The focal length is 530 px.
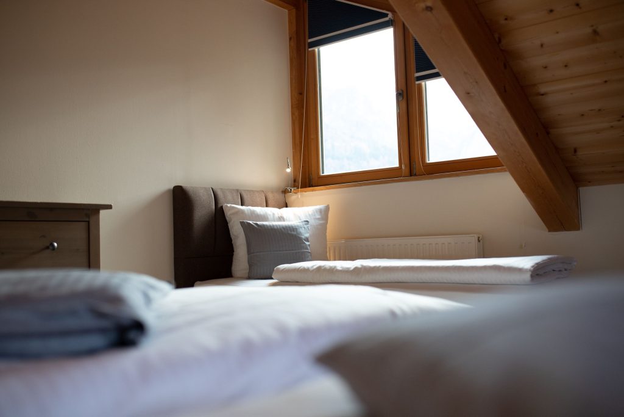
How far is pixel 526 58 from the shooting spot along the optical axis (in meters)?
2.26

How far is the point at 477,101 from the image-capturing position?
2248mm

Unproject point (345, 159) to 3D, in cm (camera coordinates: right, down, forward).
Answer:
(24, -36, 388)

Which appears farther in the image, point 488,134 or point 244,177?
point 244,177

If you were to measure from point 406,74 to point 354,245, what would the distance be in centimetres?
120

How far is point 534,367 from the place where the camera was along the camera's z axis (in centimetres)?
42

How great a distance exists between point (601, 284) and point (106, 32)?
9.10 ft

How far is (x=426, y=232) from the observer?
329 centimetres

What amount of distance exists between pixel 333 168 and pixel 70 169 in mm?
1867

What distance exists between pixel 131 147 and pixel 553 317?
2.78m

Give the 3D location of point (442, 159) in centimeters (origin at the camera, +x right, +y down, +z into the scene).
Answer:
(84, -32, 342)

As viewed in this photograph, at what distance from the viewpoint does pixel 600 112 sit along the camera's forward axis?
7.80 ft

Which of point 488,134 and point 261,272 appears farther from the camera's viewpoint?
point 261,272

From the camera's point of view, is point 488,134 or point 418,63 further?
point 418,63

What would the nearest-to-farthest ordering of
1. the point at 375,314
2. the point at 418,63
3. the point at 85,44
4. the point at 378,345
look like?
the point at 378,345 → the point at 375,314 → the point at 85,44 → the point at 418,63

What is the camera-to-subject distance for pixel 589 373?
0.41 meters

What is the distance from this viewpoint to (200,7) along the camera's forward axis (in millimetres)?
3438

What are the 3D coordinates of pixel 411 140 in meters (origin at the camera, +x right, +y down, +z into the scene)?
(0.66, -0.45, 3.53)

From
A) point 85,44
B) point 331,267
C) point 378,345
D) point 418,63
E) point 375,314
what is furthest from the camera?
point 418,63

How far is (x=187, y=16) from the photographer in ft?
11.0

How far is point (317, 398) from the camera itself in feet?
1.92

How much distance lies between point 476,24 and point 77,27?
6.56 feet

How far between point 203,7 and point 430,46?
192 centimetres
